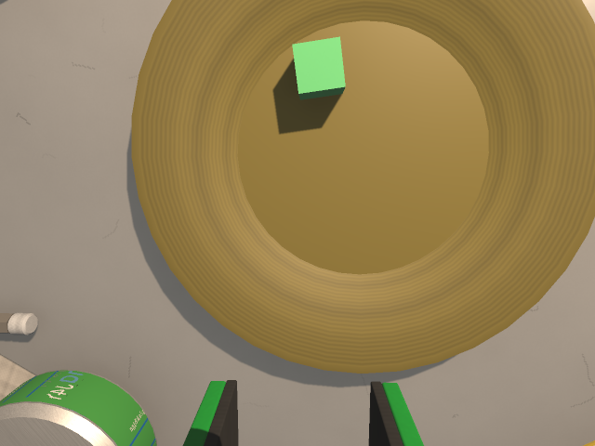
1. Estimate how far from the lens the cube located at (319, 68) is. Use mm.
Close to 150 millimeters.
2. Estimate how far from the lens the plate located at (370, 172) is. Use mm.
Close to 174 millimeters.
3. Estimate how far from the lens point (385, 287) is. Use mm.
Close to 180 millimeters.
